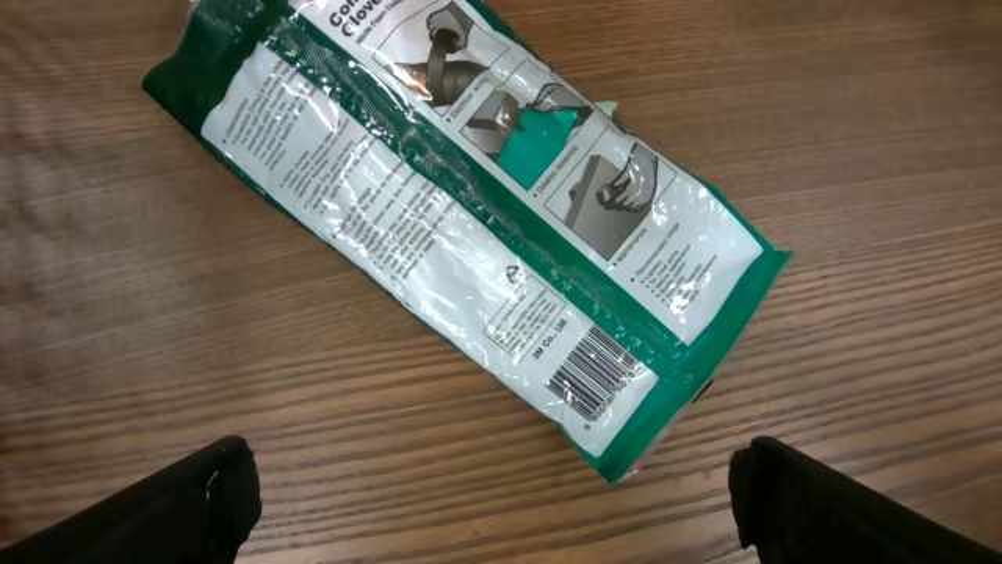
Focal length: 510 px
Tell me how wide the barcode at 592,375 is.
roughly 0.035 m
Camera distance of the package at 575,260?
roughly 0.224 m
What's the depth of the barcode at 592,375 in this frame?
roughly 0.232 m
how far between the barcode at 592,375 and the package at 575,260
roughly 0.053 m
